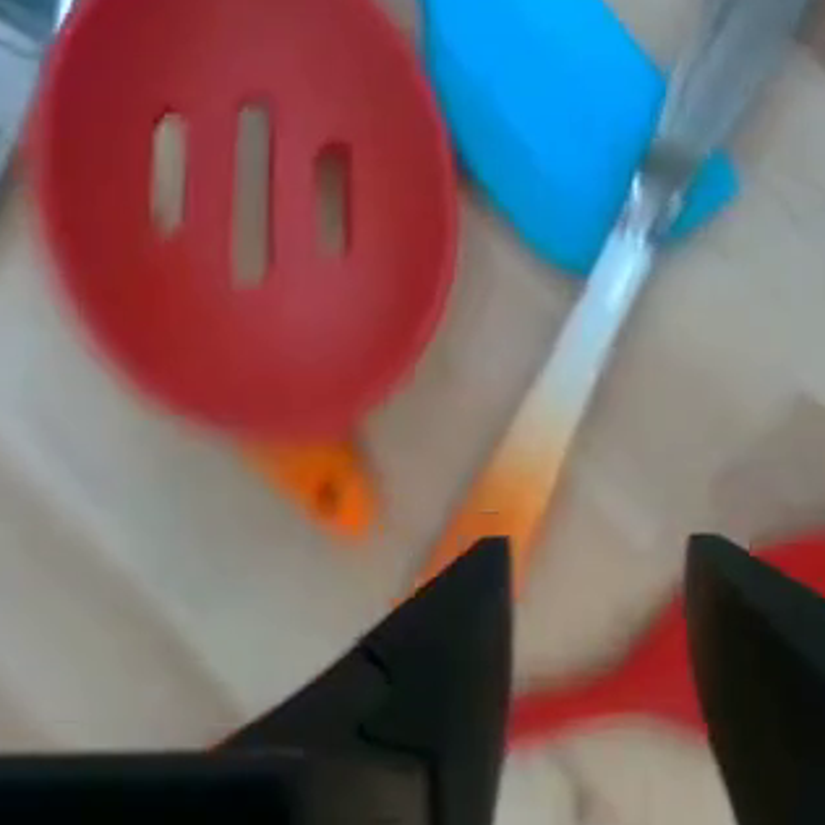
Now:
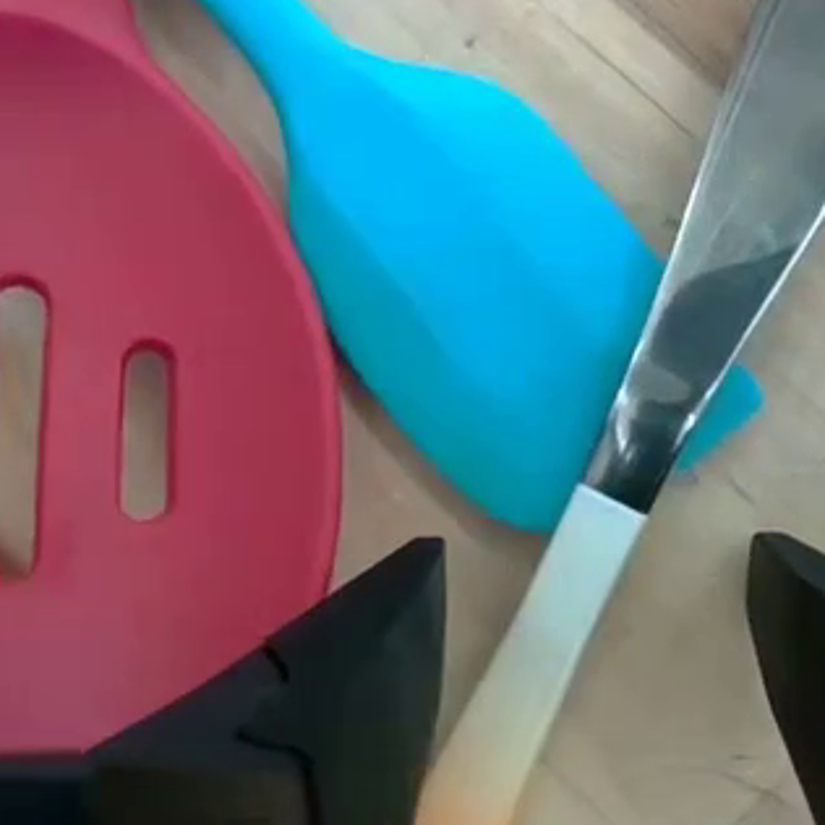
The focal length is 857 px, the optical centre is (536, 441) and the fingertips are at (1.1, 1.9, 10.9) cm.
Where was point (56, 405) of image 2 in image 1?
[278, 181]
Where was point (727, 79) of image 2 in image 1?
out of view
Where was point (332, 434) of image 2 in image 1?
[451, 219]
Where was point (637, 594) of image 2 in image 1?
[649, 325]
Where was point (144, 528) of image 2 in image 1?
[330, 263]
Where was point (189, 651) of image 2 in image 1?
[355, 352]
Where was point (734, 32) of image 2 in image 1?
out of view
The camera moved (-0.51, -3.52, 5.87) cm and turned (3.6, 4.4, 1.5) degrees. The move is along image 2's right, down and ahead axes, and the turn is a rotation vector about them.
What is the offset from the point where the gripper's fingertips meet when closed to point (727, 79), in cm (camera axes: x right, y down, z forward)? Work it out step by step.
Same point in image 1: out of view, so can't triangulate
Depth ≈ 11.2 cm
Right of the camera = (x − centre x) × depth ÷ focal length = (727 − 536) × 11.2 ÷ 857 = 2.5 cm
Down from the camera = (y − centre y) × depth ÷ focal length = (79 − 441) × 11.2 ÷ 857 = -4.7 cm
Offset = (right, down, depth) − fingertips = (2.5, -4.7, 11.2) − (1.1, 1.9, 10.9) = (1.4, -6.6, 0.3) cm
Would closing now pinch that exact spot? no
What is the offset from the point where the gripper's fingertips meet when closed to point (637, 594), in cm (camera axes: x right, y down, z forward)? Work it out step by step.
Same point in image 1: (649, 325)
Lens distortion: small
Corrected for the turn = (649, 325) rotated by (-3.6, -4.4, -1.5) degrees = (580, 378)
Shift in y = 378 − 594 = -216 px
Pixels from centre = 378 − 441 = -63 px
Depth = (focal length × move down − pixels from centre × move ahead) ÷ shift = (857 × (-3.52) − (-63) × 5.87) ÷ (-216) = (-3016.64 − (-369.81)) ÷ (-216) = -2646.83 ÷ (-216) = 12.3 cm
Right of the camera = (x − centre x) × depth ÷ focal length = (637 − 536) × 12.3 ÷ 857 = 1.4 cm
Down from the camera = (y − centre y) × depth ÷ focal length = (594 − 441) × 12.3 ÷ 857 = 2.2 cm
Offset = (right, down, depth) − fingertips = (1.4, 2.2, 12.3) − (1.1, 1.9, 10.9) = (0.3, 0.3, 1.4) cm
Would closing now pinch that exact spot? maybe
